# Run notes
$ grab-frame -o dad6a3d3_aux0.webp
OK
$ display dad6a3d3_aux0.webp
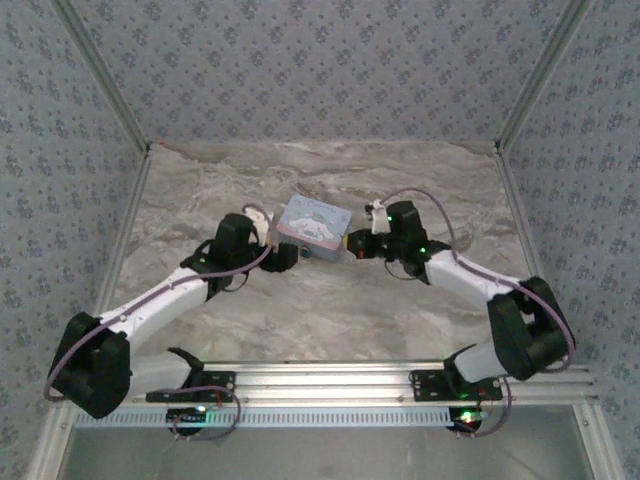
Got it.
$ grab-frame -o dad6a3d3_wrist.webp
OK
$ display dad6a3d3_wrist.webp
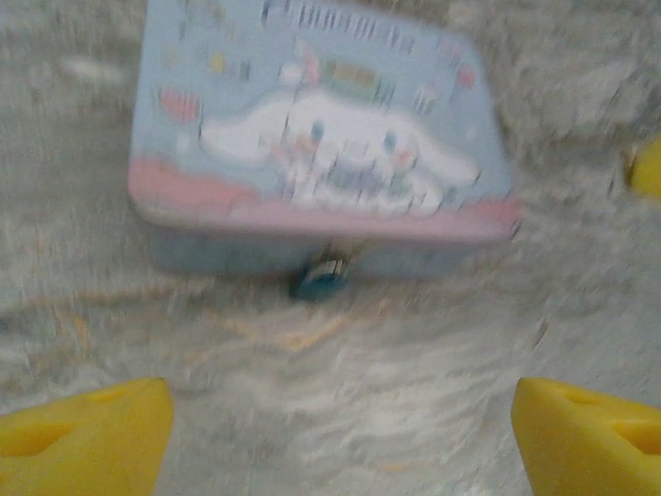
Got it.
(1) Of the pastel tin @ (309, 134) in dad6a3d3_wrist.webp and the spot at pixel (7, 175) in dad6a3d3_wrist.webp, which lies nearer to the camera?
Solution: The pastel tin @ (309, 134) in dad6a3d3_wrist.webp
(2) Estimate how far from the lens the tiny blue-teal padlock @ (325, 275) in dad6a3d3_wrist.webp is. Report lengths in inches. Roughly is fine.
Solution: 8 in
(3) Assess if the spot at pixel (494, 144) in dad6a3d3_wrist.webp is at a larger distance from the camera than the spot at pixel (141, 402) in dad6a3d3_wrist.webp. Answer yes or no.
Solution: Yes
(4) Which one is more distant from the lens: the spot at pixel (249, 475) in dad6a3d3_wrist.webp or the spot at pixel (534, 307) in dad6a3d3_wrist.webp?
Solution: The spot at pixel (534, 307) in dad6a3d3_wrist.webp
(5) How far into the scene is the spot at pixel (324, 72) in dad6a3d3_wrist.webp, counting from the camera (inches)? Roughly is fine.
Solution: 7 in
